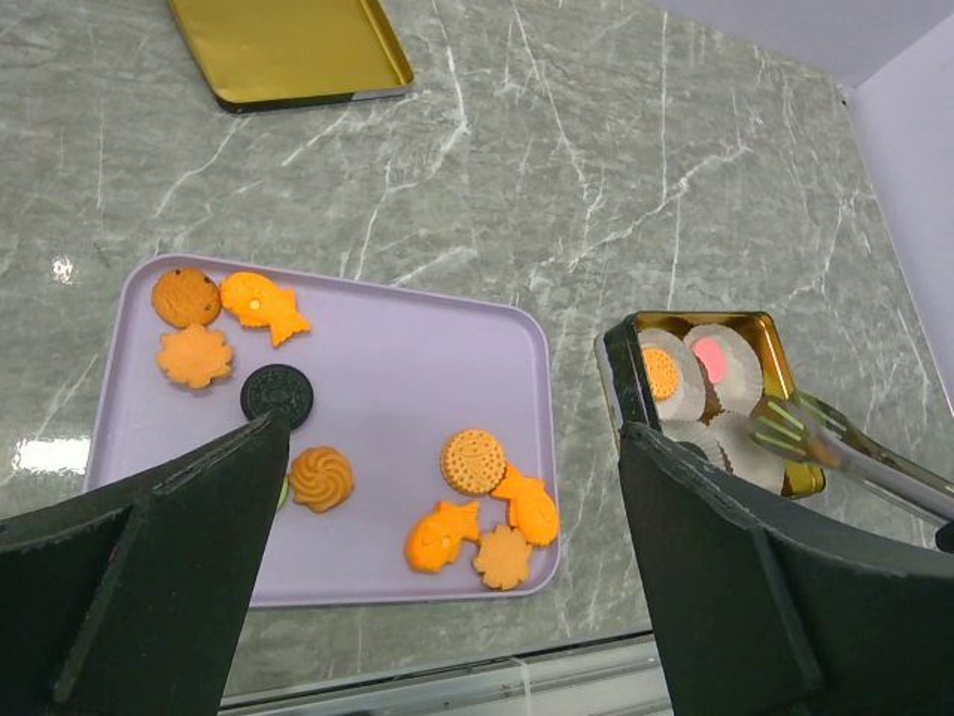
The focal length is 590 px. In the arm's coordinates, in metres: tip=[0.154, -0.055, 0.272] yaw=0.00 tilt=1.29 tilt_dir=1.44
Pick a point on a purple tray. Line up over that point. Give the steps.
Purple tray: at (406, 366)
Going straight down, the gripper lands at: (299, 528)
Offset right in the picture ≈ 0.063 m
Offset up in the picture ≈ 0.121 m
Picture right, in the arm's axes = (cos(yaw), sin(yaw)) = (cos(0.00), sin(0.00)) = (1.000, 0.000)
Picture up, in the arm's axes = (-sin(yaw), cos(yaw)) = (0.000, 1.000)
Move = offset right · picture right + offset up · picture up = 0.063 · (1.000, 0.000) + 0.121 · (0.000, 1.000) = (0.063, 0.121) m
New position = tip + move = (0.154, -0.055) + (0.063, 0.121) = (0.217, 0.066) m
Distance to move = √(0.063² + 0.121²) = 0.136 m
Lined up to begin with (within 0.02 m)? 0.136 ≥ 0.02, so no
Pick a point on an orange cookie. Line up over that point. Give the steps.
Orange cookie: at (187, 299)
Going straight down, the gripper lands at: (299, 528)
Offset right in the picture ≈ -0.090 m
Offset up in the picture ≈ 0.139 m
Picture right, in the arm's axes = (cos(yaw), sin(yaw)) = (cos(0.00), sin(0.00)) = (1.000, 0.000)
Picture up, in the arm's axes = (-sin(yaw), cos(yaw)) = (0.000, 1.000)
Move = offset right · picture right + offset up · picture up = -0.090 · (1.000, 0.000) + 0.139 · (0.000, 1.000) = (-0.090, 0.139) m
New position = tip + move = (0.154, -0.055) + (-0.090, 0.139) = (0.064, 0.084) m
Distance to move = √((-0.090)² + 0.139²) = 0.166 m
Lined up to begin with (within 0.02 m)? 0.166 ≥ 0.02, so no
